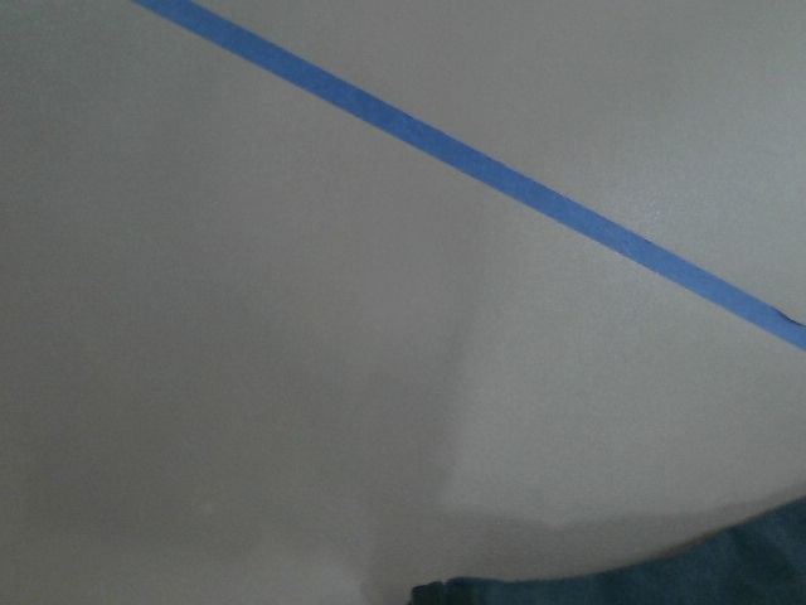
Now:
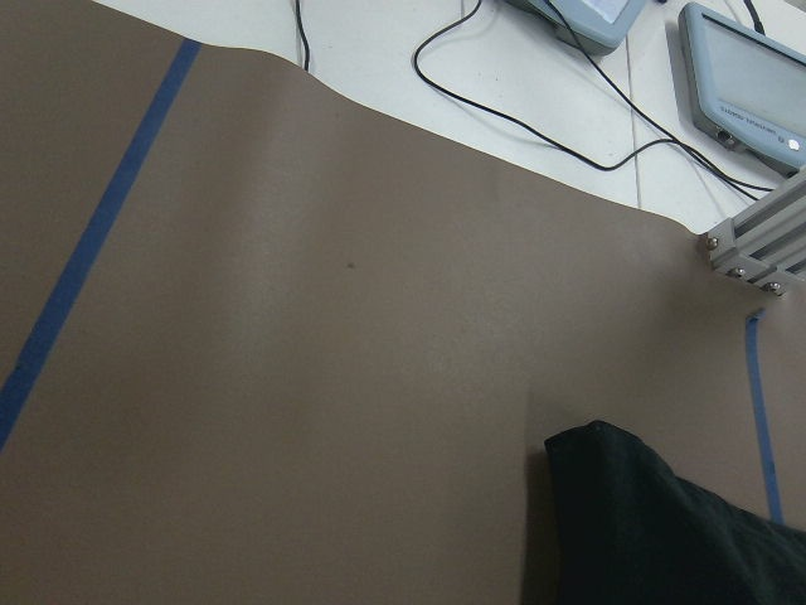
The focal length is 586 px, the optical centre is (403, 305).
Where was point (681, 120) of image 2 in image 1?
out of view
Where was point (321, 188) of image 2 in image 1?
out of view
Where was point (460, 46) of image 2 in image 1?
out of view
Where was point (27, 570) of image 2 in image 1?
out of view
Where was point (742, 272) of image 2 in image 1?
out of view
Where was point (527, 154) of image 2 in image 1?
out of view
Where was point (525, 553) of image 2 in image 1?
out of view
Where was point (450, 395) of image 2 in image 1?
out of view
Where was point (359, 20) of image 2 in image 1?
out of view
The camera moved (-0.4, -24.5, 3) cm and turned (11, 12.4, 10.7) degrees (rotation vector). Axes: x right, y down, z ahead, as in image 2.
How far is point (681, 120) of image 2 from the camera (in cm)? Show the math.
Match in image 1: out of view, so can't triangulate
Depth ≈ 68.1 cm
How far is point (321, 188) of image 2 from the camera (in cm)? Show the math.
Match in image 1: out of view, so can't triangulate
Depth ≈ 33.0 cm
